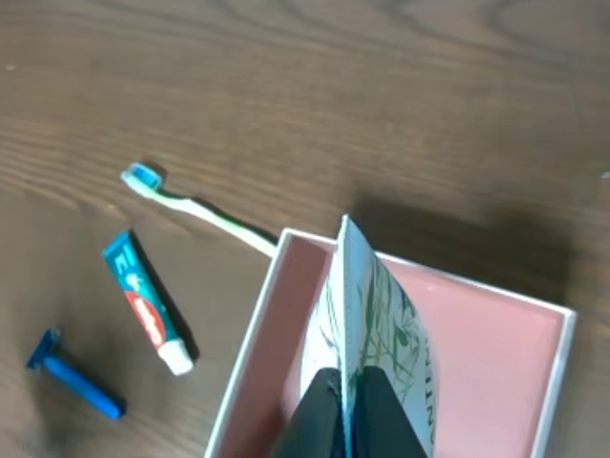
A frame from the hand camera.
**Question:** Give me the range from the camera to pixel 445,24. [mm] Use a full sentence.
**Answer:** The depth of pixel 445,24 is 471 mm.

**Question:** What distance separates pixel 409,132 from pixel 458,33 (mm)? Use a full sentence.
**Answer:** The estimated distance from pixel 458,33 to pixel 409,132 is 98 mm.

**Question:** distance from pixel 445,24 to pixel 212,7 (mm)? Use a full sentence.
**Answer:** The straight-line distance between pixel 445,24 and pixel 212,7 is 241 mm.

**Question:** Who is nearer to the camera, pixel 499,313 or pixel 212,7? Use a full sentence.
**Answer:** Looking at pixel 499,313 and pixel 212,7, the camera sits closer to pixel 499,313.

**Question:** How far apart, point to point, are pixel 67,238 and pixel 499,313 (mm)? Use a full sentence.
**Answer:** The 3D distance between pixel 67,238 and pixel 499,313 comes to 417 mm.

